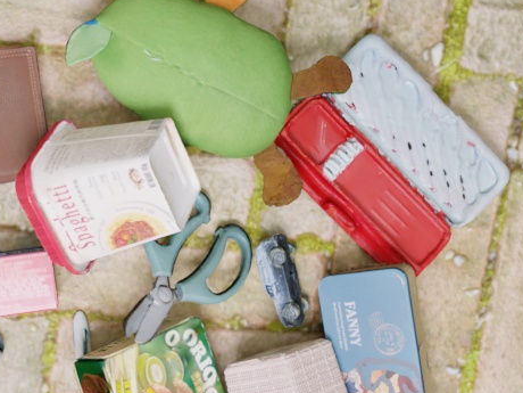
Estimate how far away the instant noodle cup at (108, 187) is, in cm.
90.2
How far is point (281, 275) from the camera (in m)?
0.976
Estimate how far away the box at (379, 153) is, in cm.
99.9
